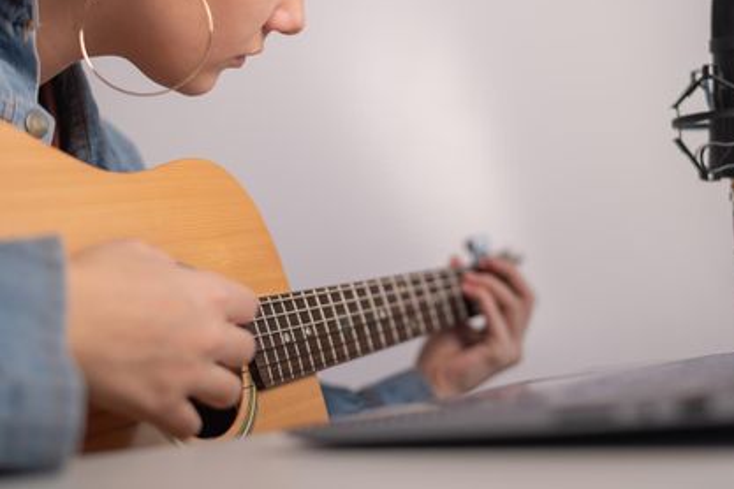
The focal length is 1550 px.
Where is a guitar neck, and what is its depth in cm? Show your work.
Pixel: (351, 322)
Endpoints: (257, 349), (462, 292)
Span in pixels = √((462 - 257)² + (349 - 292)²) = 213 px
Real span ≈ 18.0 cm
Depth = focal length × real span / span in pixels = 1550 × 18.0 / 213 = 131.0 cm
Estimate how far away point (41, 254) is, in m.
0.823
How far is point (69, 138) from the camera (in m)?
1.439
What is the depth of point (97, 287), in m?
0.891
